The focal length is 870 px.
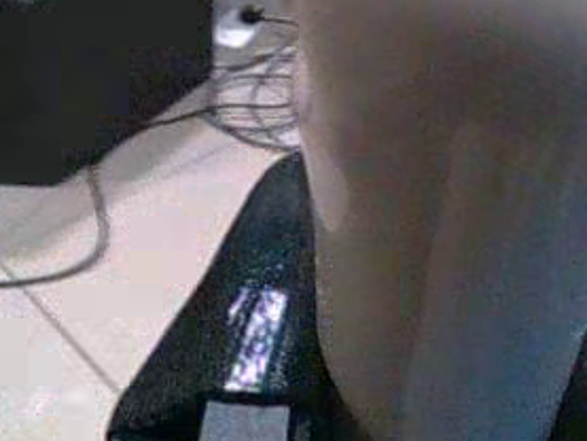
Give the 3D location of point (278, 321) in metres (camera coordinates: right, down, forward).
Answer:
(-0.001, 0.007, 0.066)

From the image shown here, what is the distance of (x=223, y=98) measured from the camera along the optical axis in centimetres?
122.9

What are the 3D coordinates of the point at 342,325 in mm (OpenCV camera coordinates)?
(3, 7, 62)

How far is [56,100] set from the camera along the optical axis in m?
1.01

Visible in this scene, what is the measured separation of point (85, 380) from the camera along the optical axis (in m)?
0.89

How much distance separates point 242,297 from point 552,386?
24mm

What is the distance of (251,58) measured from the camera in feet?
4.25

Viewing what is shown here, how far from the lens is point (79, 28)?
99.0 cm

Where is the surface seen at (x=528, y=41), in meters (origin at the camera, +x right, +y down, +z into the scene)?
(0.016, -0.012, 0.057)

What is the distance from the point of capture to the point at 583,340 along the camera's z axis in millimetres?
61

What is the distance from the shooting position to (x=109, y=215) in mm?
1051

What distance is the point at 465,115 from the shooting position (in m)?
0.06

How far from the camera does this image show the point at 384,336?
0.06 m

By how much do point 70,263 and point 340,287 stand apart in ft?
3.17
